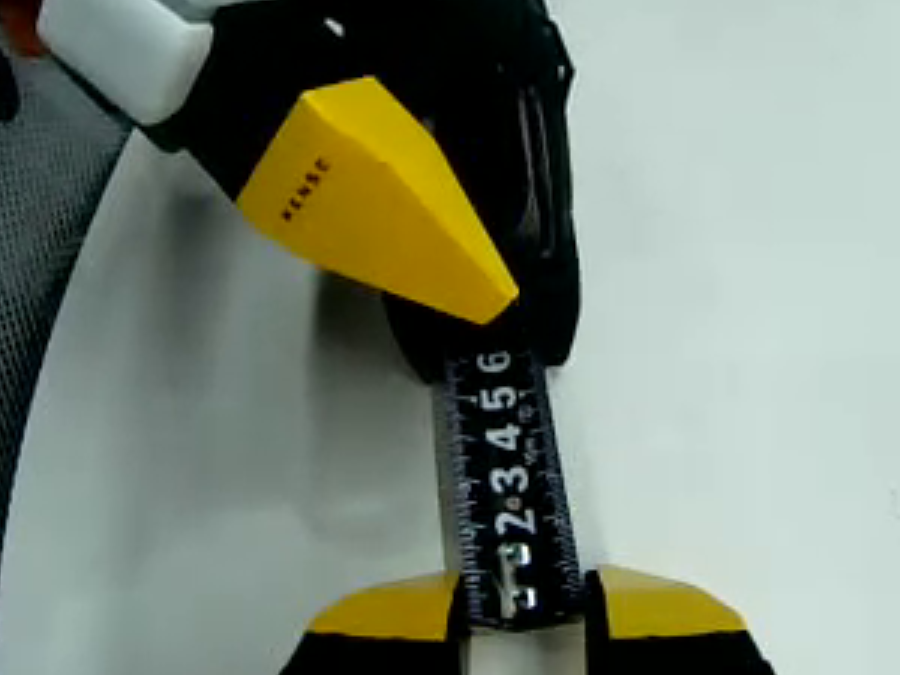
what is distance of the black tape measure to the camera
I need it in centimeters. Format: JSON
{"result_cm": 12.3}
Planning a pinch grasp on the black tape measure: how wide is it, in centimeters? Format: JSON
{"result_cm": 2.4}
